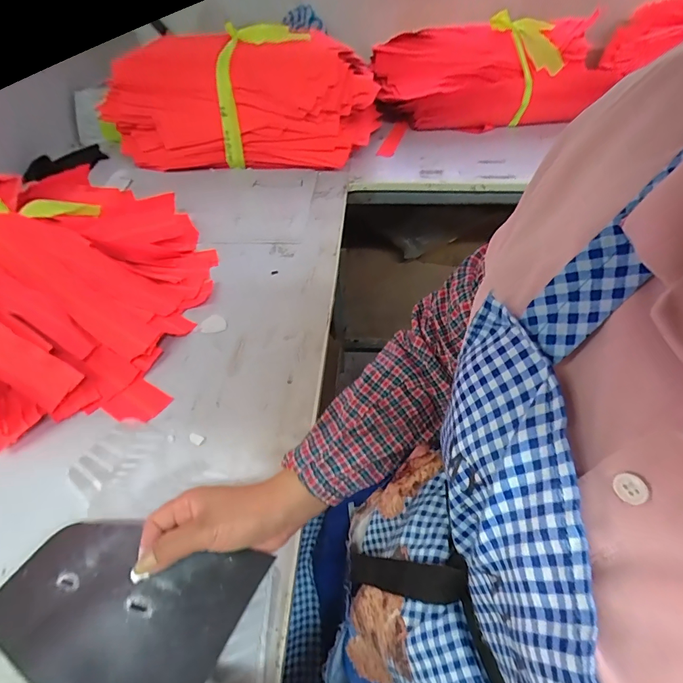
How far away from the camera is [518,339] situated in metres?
0.197

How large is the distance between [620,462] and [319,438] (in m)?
0.253

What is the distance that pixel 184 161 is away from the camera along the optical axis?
3.355 ft

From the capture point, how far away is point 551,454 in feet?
0.547

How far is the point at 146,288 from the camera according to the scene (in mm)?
651

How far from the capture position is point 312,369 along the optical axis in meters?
0.569

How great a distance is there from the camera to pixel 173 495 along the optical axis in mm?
444

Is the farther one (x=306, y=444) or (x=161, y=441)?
(x=161, y=441)

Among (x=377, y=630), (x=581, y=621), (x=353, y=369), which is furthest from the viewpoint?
(x=353, y=369)

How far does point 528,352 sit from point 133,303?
608mm

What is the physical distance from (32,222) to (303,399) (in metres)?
0.527

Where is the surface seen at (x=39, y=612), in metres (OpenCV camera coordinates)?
(-0.242, 0.217, 0.314)

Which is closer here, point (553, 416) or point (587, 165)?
point (553, 416)

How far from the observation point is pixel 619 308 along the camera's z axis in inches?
6.32

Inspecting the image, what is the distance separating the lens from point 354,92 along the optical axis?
37.22 inches

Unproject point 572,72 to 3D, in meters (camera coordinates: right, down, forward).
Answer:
(0.654, -0.760, 1.103)

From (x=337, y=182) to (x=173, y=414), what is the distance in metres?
0.704

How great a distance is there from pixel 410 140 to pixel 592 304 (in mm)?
1109

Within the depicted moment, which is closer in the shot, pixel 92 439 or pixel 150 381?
pixel 92 439

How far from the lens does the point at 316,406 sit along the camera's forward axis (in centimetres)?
51.9

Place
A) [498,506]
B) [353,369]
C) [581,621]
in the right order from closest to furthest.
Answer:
[581,621], [498,506], [353,369]

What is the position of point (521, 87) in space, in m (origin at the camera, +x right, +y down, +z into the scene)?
(0.501, -0.705, 1.086)

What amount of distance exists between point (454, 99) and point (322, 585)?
119.1 centimetres
